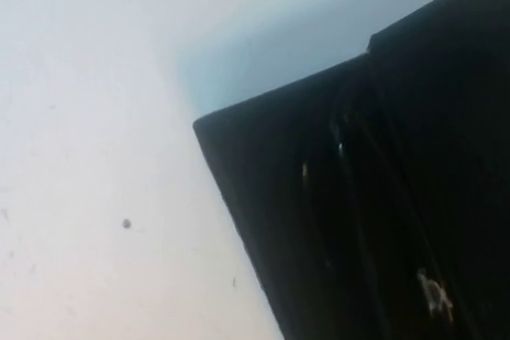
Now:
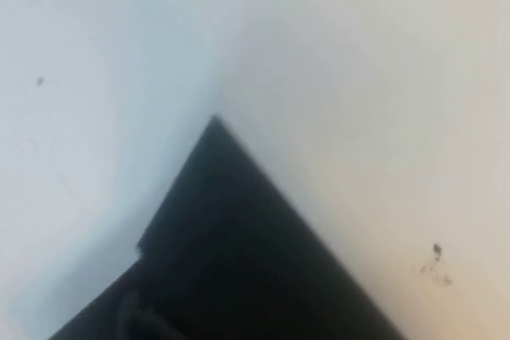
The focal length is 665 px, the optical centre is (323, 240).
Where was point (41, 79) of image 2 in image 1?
out of view
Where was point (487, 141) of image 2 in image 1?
out of view
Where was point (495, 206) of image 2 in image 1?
out of view
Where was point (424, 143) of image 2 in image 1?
out of view
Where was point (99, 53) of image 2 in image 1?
out of view
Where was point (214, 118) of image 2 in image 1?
out of view
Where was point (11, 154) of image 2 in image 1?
out of view
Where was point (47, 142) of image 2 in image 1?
out of view
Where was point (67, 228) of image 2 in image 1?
out of view
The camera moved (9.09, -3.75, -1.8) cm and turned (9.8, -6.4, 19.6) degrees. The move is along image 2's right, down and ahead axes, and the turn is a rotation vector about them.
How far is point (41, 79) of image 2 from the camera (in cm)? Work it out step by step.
Same point in image 1: out of view, so can't triangulate
Estimated depth ≈ 30.0 cm
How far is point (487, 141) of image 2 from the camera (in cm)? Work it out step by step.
Same point in image 1: out of view, so can't triangulate
Estimated depth ≈ 27.0 cm
